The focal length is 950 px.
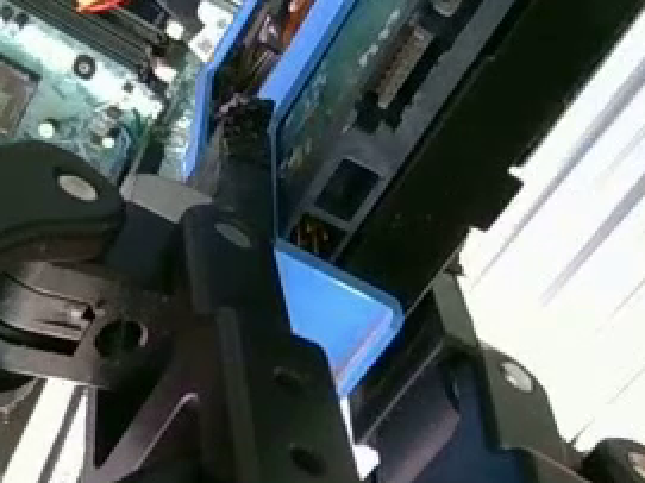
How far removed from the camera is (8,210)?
9.6 centimetres

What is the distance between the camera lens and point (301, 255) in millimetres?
129

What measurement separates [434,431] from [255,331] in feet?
0.13

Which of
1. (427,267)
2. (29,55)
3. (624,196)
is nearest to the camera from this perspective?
(427,267)

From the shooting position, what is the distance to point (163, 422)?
96 mm

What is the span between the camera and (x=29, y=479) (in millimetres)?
447

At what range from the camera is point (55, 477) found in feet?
1.49

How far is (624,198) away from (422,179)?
0.39m

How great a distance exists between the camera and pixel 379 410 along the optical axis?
5.44 inches

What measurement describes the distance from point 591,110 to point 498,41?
0.37 metres

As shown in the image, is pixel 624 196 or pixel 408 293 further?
pixel 624 196

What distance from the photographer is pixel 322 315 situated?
13.2 centimetres

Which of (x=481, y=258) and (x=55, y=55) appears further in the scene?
(x=481, y=258)

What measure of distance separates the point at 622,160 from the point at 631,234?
0.04 metres

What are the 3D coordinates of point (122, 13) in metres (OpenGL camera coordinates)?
(-0.090, 0.102, -0.423)

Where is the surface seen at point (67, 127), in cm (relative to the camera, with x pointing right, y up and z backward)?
(-12.7, 5.7, -46.6)

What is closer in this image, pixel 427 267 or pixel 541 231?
pixel 427 267

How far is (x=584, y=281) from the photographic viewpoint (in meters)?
0.52

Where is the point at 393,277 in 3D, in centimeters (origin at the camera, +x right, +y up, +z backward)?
(1.0, -0.5, -13.7)

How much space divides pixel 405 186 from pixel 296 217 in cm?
1.6

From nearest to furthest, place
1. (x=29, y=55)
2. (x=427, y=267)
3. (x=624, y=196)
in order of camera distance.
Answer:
(x=427, y=267) → (x=29, y=55) → (x=624, y=196)

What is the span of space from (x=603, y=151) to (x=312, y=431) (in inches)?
16.89

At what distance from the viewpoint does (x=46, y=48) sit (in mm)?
448
